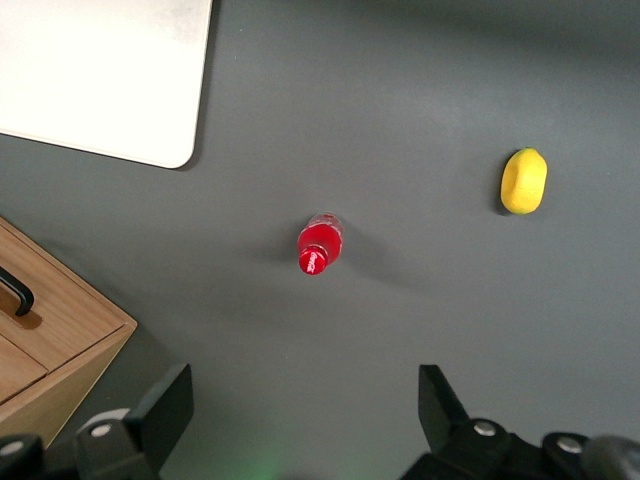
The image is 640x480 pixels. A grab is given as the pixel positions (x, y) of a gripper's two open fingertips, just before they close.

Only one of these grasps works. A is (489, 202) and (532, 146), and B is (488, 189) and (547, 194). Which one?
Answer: B

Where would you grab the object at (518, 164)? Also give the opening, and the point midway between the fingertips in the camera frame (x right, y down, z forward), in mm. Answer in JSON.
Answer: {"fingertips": [[504, 212], [540, 151]], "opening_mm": 90, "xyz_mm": [264, -78, 512]}

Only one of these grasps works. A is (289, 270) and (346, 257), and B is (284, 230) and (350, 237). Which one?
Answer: A

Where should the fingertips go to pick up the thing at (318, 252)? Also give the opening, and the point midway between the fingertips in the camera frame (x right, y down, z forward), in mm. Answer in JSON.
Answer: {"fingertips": [[295, 241], [338, 259]], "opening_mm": 49, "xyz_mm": [-8, 10, 410]}

